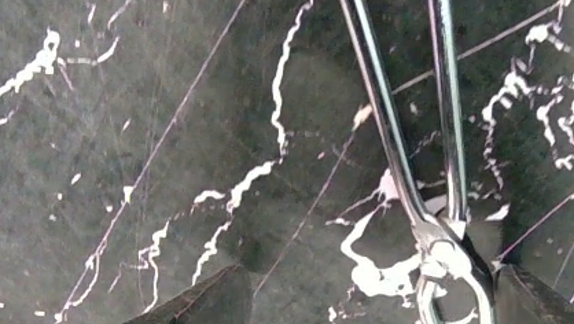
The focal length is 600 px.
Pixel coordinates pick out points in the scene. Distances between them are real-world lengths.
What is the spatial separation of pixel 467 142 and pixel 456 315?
54 mm

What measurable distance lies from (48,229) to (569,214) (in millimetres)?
132

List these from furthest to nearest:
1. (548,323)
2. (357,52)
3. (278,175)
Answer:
(278,175), (357,52), (548,323)

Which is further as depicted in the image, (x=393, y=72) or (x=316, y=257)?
(x=316, y=257)

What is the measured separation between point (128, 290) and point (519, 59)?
0.402 ft

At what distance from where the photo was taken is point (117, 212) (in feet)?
0.519

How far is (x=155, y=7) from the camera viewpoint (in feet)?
0.410

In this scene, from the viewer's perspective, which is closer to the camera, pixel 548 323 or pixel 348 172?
pixel 548 323

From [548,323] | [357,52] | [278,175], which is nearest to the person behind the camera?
[548,323]

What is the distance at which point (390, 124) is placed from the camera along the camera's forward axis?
0.125 metres

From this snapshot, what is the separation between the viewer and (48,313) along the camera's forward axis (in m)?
0.188

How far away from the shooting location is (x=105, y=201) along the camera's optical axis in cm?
15.7

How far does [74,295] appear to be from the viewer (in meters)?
0.181

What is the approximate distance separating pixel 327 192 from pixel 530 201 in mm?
47

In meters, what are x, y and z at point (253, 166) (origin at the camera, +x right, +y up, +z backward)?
(-0.007, -0.001, -0.141)

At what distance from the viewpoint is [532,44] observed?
4.30 inches

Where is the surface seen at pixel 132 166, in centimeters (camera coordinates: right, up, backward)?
(-3.5, -0.1, -14.9)

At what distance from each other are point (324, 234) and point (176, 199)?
0.037 metres

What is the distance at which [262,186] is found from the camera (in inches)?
5.63

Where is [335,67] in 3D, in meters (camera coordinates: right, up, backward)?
(0.010, 0.019, -0.122)

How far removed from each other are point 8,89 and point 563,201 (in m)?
0.125

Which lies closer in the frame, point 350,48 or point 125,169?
point 350,48

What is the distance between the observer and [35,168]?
156mm
